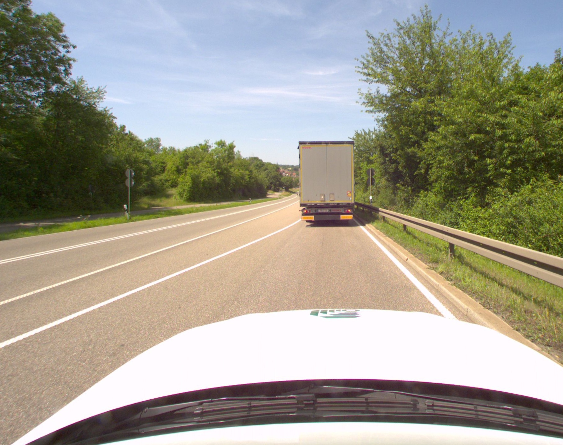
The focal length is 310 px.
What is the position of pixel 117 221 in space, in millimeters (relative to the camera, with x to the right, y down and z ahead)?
(-9288, -149, 19805)

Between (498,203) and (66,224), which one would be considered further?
(66,224)

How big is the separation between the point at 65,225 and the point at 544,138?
73.8 ft

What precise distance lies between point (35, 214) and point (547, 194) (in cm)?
2912

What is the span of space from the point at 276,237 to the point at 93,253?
17.3ft

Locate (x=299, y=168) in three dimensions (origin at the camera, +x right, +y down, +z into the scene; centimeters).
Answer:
(92, -249, 1399)

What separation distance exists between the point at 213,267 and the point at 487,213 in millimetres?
7975

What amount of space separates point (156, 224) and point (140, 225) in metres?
0.76

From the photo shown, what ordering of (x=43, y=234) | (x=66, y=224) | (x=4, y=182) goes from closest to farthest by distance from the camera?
(x=43, y=234), (x=66, y=224), (x=4, y=182)

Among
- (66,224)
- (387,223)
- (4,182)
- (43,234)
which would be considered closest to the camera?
(387,223)

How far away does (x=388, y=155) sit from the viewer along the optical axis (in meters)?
20.5

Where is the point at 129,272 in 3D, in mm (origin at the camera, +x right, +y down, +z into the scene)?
(-3026, 966, 7018)

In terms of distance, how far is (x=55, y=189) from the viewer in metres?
27.2

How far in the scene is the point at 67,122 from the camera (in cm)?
2446

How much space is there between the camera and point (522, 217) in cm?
678

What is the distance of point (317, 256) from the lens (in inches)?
300

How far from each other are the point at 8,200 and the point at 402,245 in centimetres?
2564

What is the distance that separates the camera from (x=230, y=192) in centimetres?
7158

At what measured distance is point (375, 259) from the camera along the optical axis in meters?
6.86

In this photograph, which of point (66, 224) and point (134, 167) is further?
point (134, 167)

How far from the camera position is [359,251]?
7919mm

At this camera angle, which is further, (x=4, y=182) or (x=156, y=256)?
(x=4, y=182)

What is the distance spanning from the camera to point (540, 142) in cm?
799
